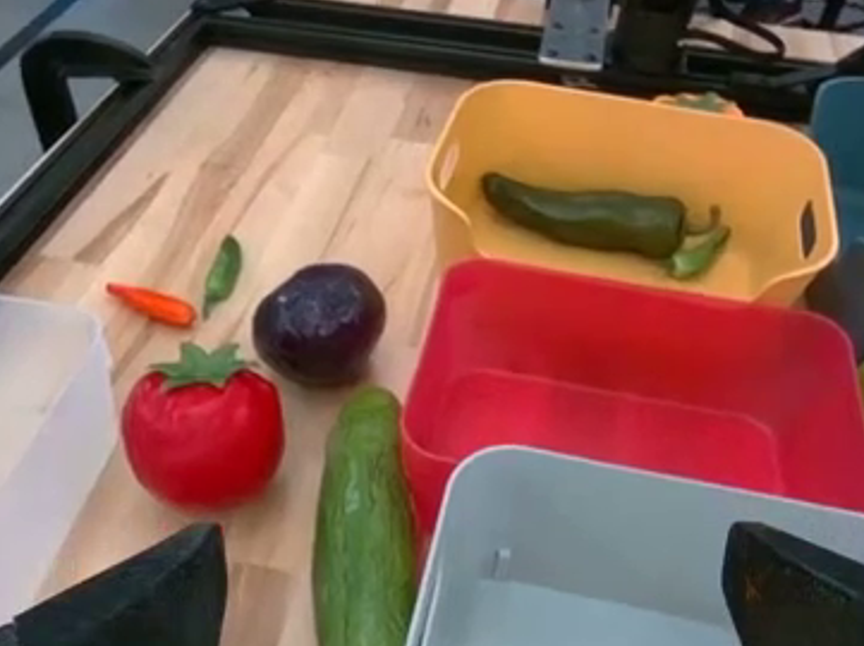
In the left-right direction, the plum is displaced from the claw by five centimetres left.
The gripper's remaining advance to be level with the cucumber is sixteen centimetres.
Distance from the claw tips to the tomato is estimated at twenty-two centimetres.
